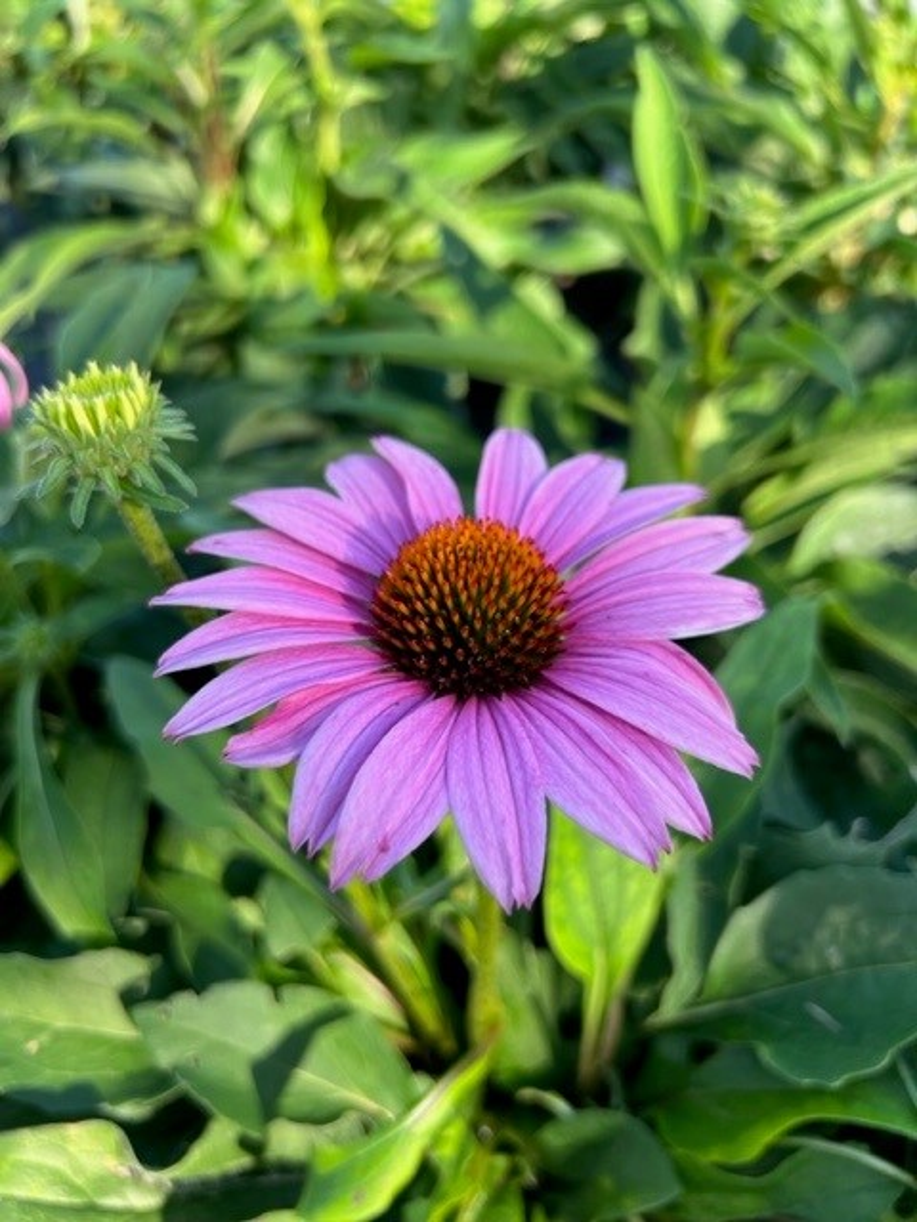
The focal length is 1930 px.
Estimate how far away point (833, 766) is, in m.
0.487
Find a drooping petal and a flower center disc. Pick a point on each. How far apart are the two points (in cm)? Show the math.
Drooping petal: at (266, 684), depth: about 30.4 cm
Flower center disc: at (470, 610), depth: about 32.6 cm
Difference in the image plane: about 3.4 cm
Depth difference = 32.6 - 30.4 = 2.2 cm
Straight-line distance = sqrt(difference in the image plane^2 + depth difference^2) = sqrt(3.4^2 + 2.2^2) = 4.0 cm
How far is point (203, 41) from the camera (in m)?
0.542
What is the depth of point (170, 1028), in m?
0.361
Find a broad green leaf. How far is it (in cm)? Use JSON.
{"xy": [732, 797], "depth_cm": 39.5}
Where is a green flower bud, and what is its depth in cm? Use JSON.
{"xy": [107, 440], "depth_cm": 30.4}
